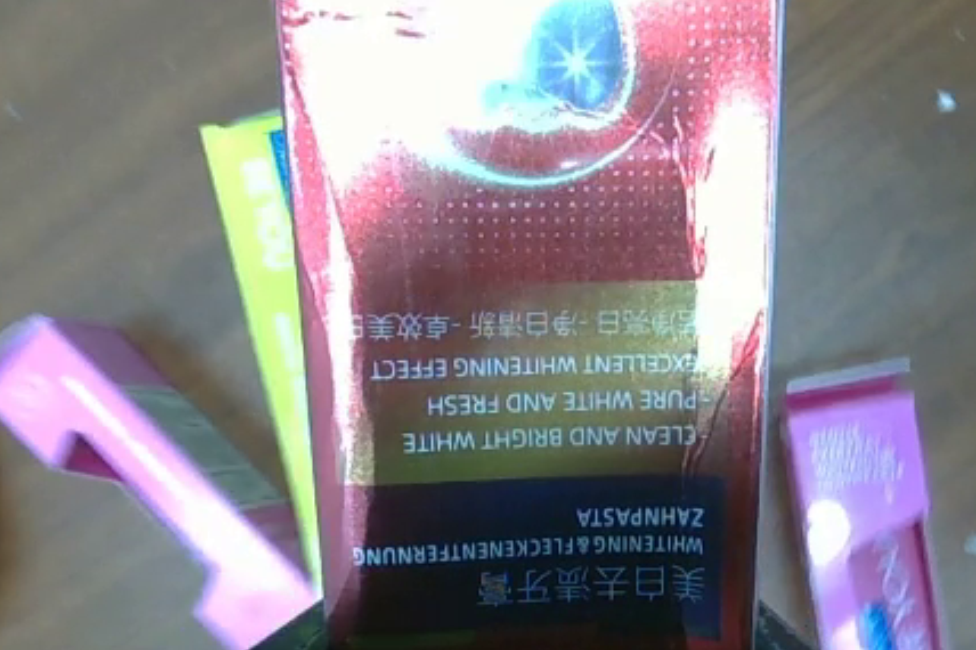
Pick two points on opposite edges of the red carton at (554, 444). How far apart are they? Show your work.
True span ≈ 5.3 cm
Edge pixels: (313, 444), (758, 444)
Span in the image = 758 - 313 = 445 px
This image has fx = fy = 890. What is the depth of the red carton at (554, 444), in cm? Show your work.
Depth = focal length * true span / span in the image = 890 * 5.3 / 445 = 10.6 cm
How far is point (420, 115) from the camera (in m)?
0.10
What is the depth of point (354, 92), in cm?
9.6
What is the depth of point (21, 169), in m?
0.30
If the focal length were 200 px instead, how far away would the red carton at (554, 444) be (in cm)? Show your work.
Depth = focal length * true span / span in the image = 200 * 5.3 / 445 = 2.4 cm
